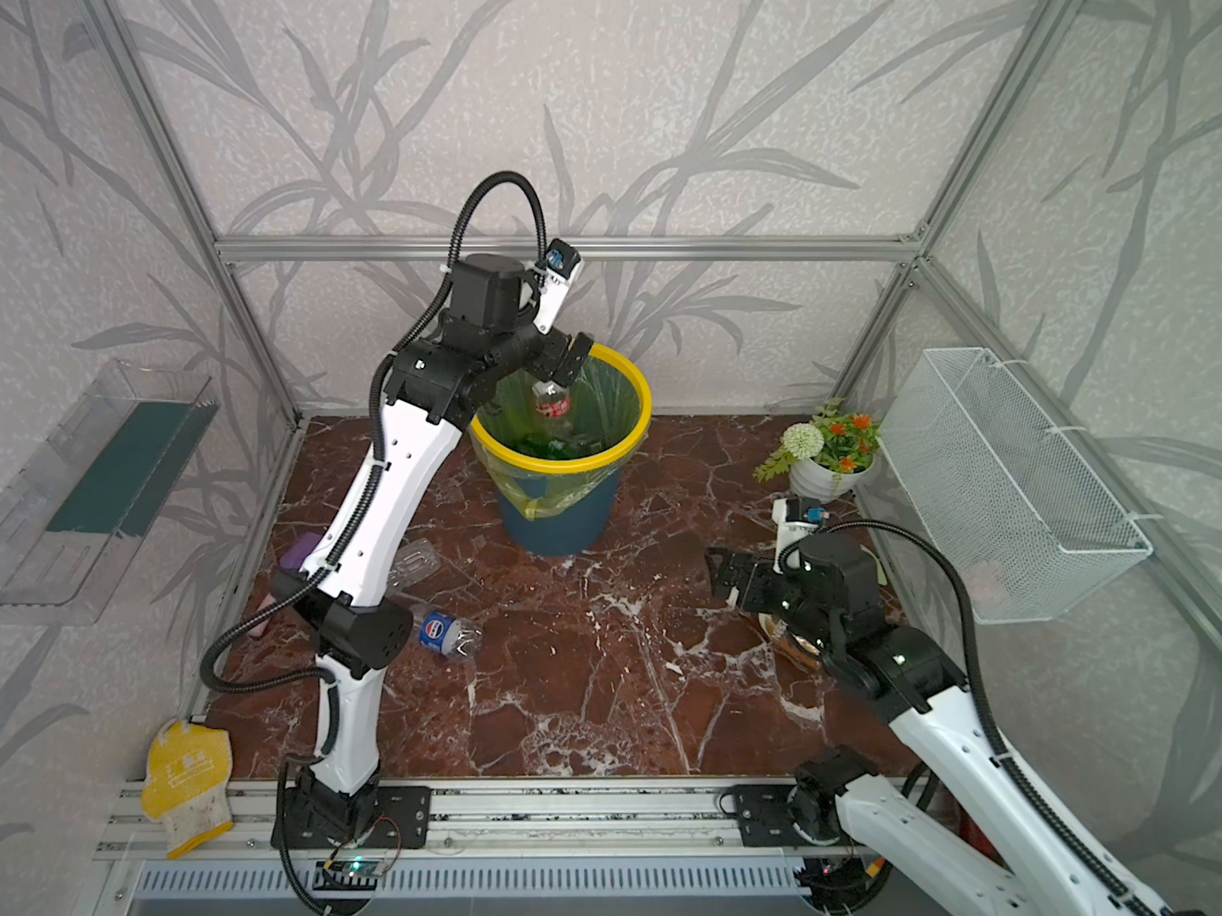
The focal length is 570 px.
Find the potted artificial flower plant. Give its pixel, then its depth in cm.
(821, 456), 99.9 cm
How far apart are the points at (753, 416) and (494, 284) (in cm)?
90.2
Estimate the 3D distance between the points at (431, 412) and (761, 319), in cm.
85.5
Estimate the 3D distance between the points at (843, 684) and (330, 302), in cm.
100.5
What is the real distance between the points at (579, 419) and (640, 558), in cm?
27.1
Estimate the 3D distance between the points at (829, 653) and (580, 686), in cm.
41.3
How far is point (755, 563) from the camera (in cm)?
66.3
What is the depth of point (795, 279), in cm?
105.1
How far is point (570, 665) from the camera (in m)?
0.890
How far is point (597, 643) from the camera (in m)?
0.911
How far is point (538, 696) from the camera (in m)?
0.860
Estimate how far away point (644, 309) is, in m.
1.101
